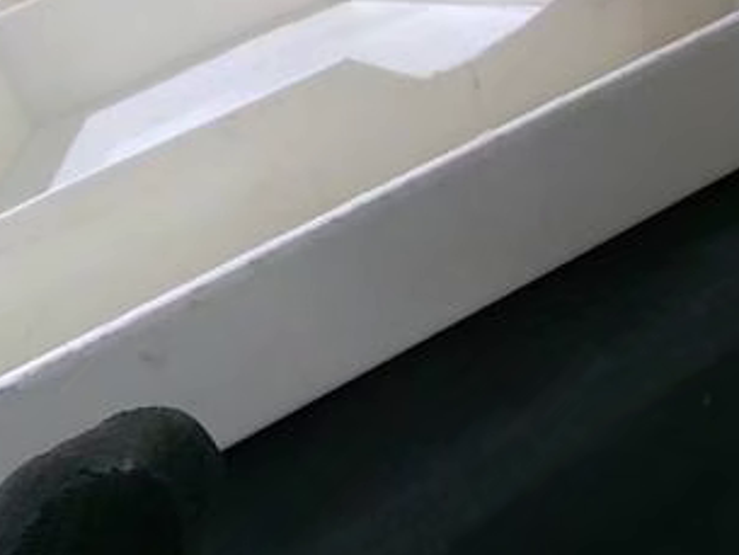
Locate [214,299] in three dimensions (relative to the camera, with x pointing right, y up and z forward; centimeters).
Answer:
(-2.4, -0.4, 15.6)

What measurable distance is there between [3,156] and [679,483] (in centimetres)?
16.8

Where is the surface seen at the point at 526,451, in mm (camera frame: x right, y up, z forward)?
(29, -32, 179)

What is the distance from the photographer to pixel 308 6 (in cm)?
27.6

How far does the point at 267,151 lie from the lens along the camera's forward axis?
7.63 inches

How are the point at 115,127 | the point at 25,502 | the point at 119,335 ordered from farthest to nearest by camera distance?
1. the point at 115,127
2. the point at 119,335
3. the point at 25,502

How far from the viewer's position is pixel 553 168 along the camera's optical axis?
17.5 cm

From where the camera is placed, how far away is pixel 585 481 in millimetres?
176

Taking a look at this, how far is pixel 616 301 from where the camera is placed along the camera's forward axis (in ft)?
0.629

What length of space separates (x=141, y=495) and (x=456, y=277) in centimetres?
10.5

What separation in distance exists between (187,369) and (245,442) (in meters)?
0.025

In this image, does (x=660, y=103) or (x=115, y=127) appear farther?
(x=115, y=127)

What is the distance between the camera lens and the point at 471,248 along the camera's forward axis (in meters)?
0.178

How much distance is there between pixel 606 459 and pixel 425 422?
3.4cm

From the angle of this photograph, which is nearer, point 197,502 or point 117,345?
point 197,502

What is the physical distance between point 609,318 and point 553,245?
0.018 meters

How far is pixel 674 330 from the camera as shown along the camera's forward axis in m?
0.186

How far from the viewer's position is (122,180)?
183 millimetres

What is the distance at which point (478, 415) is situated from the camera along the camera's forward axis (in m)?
0.183

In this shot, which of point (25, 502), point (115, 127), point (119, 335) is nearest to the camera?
point (25, 502)

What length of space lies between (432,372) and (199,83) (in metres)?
0.112

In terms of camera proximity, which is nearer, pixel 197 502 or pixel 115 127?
pixel 197 502

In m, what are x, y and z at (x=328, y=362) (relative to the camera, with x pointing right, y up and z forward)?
(-0.007, -0.015, 0.178)
